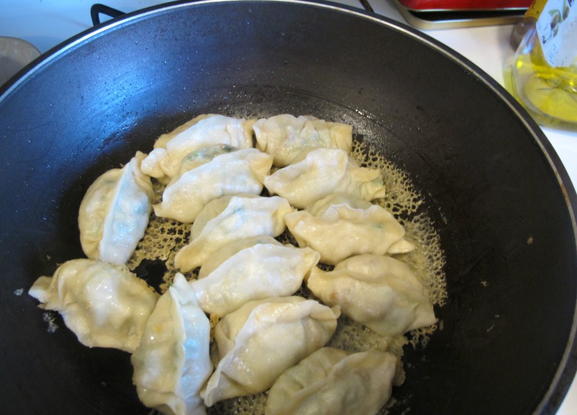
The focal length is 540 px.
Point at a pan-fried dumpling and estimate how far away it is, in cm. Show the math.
Pixel: (265, 344)
Endpoints: (200, 392), (337, 307)
Span in the image = √((337 − 200)² + (392 − 307)²) = 161 px
Real span ≈ 8.0 cm
Depth = focal length × real span ÷ span in the image = 540 × 8.0 ÷ 161 = 26.8 cm
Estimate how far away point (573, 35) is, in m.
0.310
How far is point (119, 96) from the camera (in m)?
0.344
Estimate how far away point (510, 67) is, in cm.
38.4
